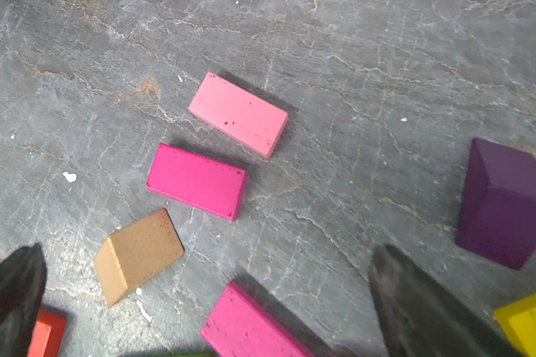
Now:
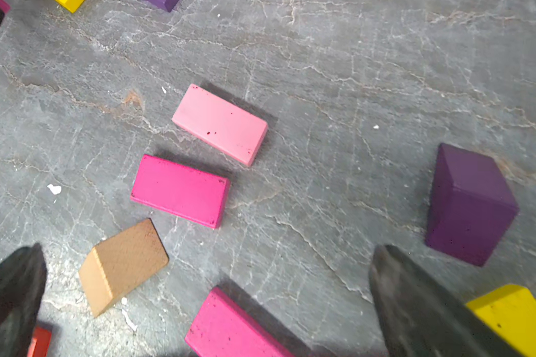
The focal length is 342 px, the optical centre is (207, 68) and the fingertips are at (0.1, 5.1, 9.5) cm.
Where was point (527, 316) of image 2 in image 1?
out of view
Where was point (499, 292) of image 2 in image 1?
out of view
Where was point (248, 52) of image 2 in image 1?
[268, 40]
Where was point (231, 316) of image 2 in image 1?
[248, 311]
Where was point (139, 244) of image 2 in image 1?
[154, 234]
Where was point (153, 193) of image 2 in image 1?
[169, 183]
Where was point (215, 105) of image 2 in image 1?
[233, 95]
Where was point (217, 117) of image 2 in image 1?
[235, 106]
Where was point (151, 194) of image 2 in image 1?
[167, 185]
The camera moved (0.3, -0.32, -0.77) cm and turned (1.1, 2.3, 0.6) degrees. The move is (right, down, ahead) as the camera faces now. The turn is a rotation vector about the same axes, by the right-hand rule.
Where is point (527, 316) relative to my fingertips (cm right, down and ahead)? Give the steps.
In image 1: out of view, so can't triangulate
Depth ≈ 16.4 cm
Right of the camera ≈ 15.4 cm
Down from the camera ≈ 11.1 cm
Offset = (right, down, depth) - fingertips = (15.4, 11.1, 16.4) - (0.1, 5.1, 9.5) = (15.3, 6.0, 6.9) cm
Between the fingers? no
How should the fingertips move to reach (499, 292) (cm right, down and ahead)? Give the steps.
In image 1: out of view, so can't triangulate
Depth ≈ 17.4 cm
Right of the camera ≈ 15.0 cm
Down from the camera ≈ 10.7 cm
Offset = (right, down, depth) - fingertips = (15.0, 10.7, 17.4) - (0.1, 5.1, 9.5) = (14.9, 5.6, 7.9) cm
Between the fingers? no
